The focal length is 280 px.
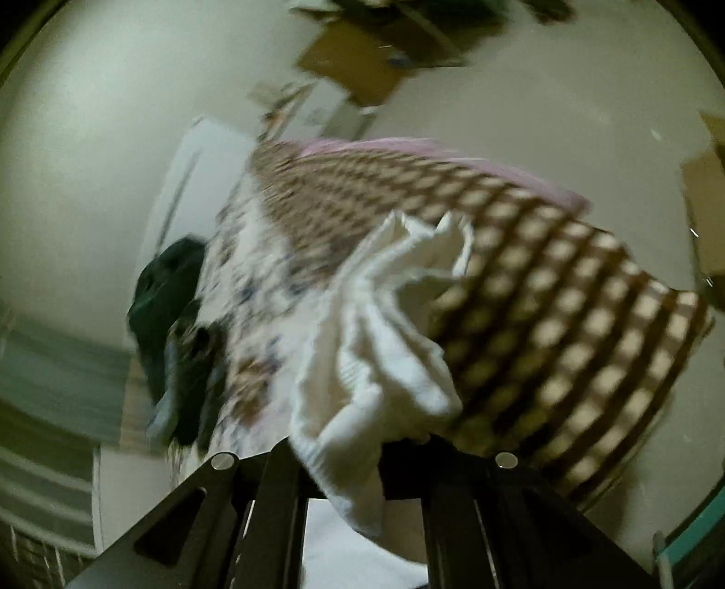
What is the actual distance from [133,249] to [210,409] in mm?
1781

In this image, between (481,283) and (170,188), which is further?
(170,188)

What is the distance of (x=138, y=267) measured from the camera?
5.347ft

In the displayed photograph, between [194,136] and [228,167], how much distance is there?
351 mm

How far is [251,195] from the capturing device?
0.99 metres

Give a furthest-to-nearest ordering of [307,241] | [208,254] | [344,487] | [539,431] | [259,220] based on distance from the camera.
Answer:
[208,254] > [259,220] > [307,241] > [539,431] > [344,487]

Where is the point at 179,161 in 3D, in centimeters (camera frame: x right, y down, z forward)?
(-122.2, -91.5, 146.9)

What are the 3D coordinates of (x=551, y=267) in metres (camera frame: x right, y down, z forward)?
(0.139, -0.022, 0.176)

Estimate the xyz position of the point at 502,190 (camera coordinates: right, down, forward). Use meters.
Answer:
(0.129, -0.098, 0.229)

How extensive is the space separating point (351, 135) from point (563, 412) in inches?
73.22

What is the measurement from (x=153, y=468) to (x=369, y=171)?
2.28m

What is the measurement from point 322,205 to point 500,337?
349 millimetres

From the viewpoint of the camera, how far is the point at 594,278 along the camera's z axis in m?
0.15

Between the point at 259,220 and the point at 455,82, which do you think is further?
the point at 455,82

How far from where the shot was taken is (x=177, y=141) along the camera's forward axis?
1.41m

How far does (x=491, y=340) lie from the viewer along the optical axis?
0.19m

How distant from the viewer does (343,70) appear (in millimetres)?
1343

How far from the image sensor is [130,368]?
179.6 cm

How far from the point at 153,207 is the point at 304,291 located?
6.193ft

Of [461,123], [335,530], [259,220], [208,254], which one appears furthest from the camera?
[208,254]

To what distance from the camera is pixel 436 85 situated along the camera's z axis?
1274 mm

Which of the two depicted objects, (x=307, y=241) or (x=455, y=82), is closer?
(x=307, y=241)

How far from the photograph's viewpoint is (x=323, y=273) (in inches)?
14.72
